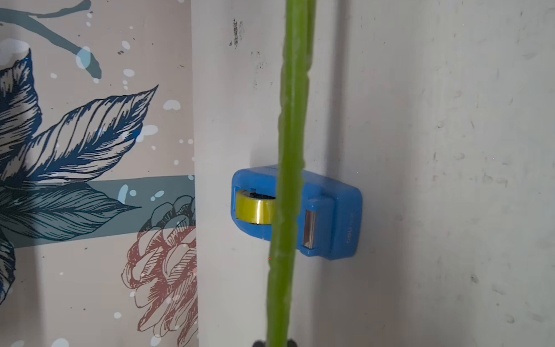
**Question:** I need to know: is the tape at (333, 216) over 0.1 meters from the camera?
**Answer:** yes

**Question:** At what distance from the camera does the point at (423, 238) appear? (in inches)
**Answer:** 6.8 inches

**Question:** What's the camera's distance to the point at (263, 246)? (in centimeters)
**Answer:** 31.5 centimeters

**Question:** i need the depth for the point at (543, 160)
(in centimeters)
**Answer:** 13.2 centimeters

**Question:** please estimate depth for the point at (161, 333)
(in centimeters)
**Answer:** 49.5 centimeters

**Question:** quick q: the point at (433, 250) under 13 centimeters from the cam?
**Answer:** no

